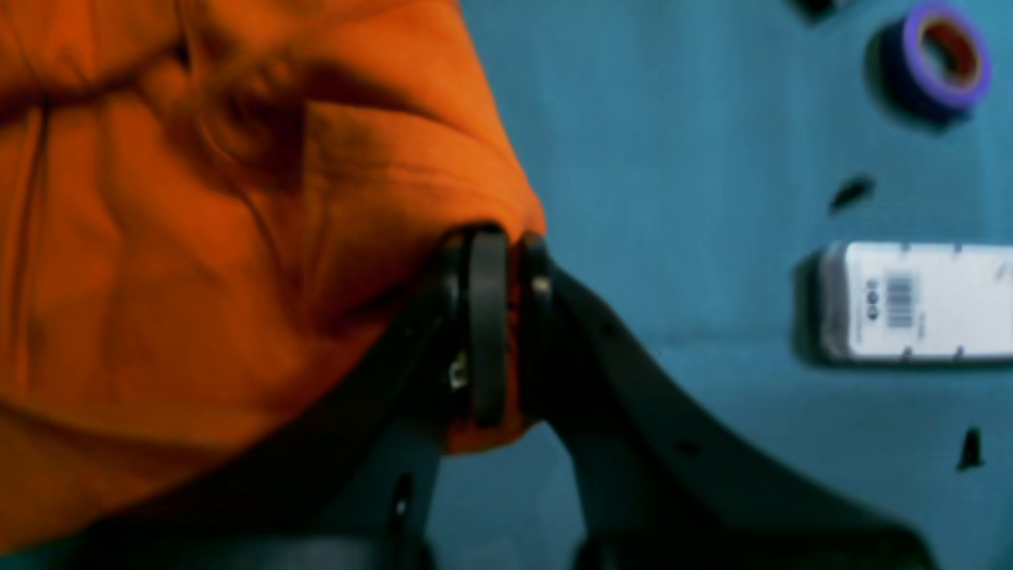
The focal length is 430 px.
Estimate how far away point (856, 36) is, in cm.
19.2
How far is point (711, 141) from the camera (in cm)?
18.9
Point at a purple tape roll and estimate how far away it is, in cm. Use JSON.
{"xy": [938, 59], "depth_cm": 18.9}
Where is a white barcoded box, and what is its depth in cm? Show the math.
Position in the image: (918, 300)
Edges: (914, 244), (914, 362)
Size in pixels = 362 − 244 = 118 px
True size ≈ 4.7 cm
Depth = focal length × true size / size in pixels = 430 × 4.7 / 118 = 17.1 cm
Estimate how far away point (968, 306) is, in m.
0.17
